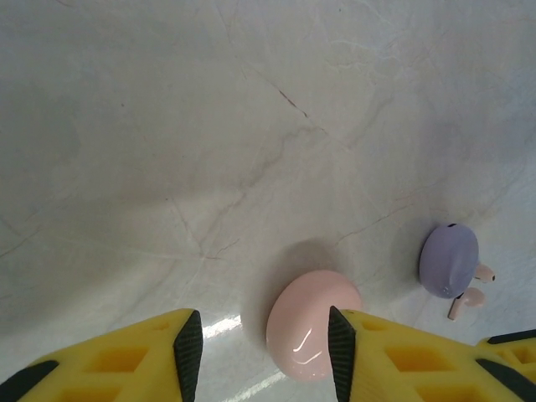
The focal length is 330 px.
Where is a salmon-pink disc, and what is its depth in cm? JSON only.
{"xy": [296, 328], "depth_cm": 13.6}
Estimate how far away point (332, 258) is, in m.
0.16
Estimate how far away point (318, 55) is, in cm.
13.6
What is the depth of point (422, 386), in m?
0.06
